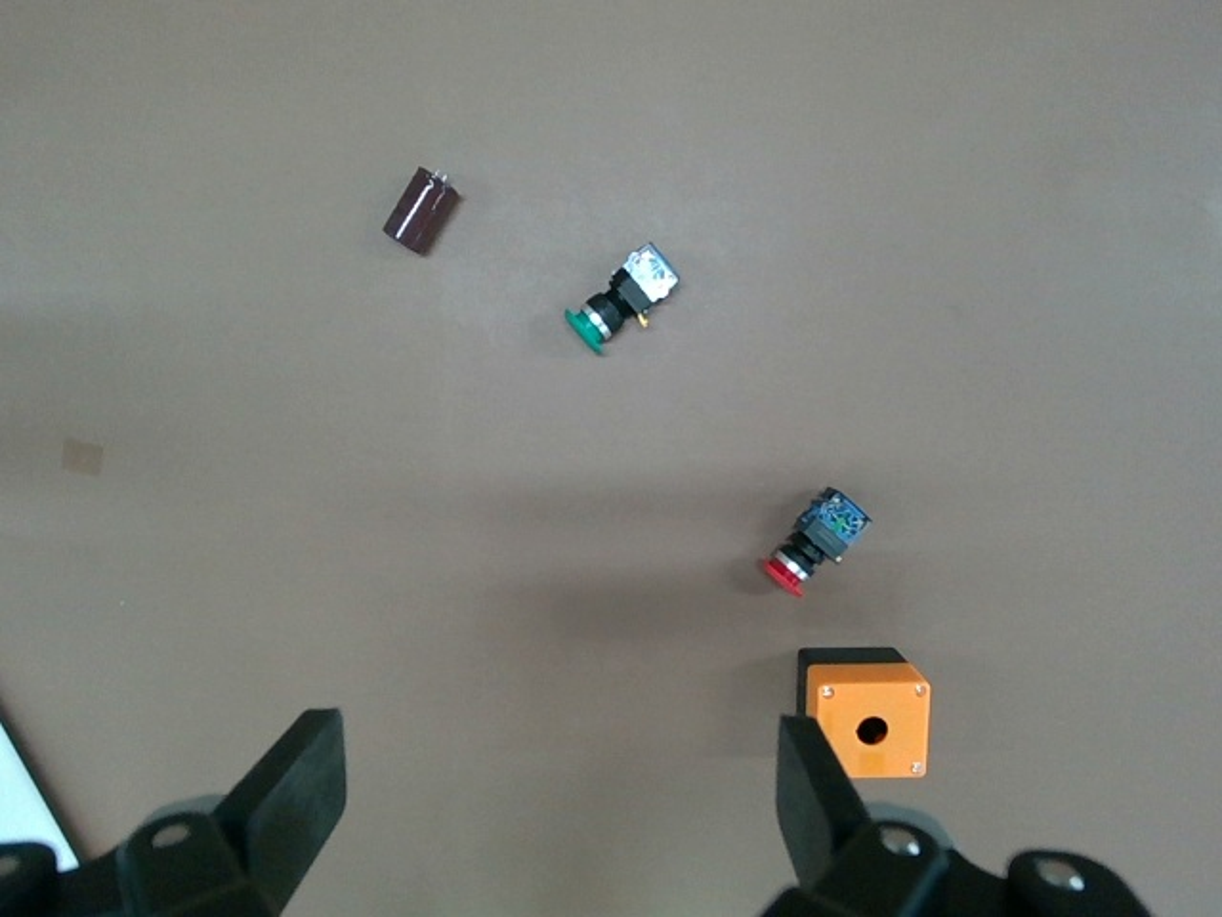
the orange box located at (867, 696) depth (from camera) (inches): 19.8
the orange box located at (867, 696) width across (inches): 3.4
